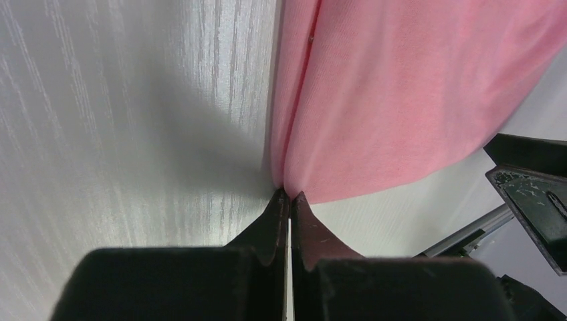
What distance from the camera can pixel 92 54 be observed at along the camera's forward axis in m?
0.073

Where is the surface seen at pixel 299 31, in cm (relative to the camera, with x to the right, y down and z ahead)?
(0.4, -4.4, 9.9)

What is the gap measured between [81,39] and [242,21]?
1.68 inches

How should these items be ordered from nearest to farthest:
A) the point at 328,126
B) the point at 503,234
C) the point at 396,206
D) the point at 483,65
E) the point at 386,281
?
1. the point at 386,281
2. the point at 328,126
3. the point at 483,65
4. the point at 396,206
5. the point at 503,234

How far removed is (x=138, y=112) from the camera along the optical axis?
87 millimetres

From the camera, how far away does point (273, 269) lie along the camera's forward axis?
1.64 inches

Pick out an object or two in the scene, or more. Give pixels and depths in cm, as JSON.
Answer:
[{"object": "pink cloth", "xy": [401, 87], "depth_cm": 14.5}]

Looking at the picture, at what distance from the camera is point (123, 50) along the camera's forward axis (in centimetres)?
7.6

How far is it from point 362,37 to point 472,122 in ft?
0.482

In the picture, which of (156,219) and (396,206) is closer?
(156,219)

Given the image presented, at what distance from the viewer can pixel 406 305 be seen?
1.17 inches

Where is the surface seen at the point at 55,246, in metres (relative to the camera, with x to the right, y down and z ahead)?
(-0.080, 0.029, 0.098)

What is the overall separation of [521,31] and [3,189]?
0.262 metres

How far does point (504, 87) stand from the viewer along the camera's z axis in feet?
0.685

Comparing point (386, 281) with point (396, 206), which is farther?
point (396, 206)

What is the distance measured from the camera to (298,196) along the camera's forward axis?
13.3cm

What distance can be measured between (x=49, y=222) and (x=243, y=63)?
0.267ft

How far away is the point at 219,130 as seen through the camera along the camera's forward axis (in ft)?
0.348
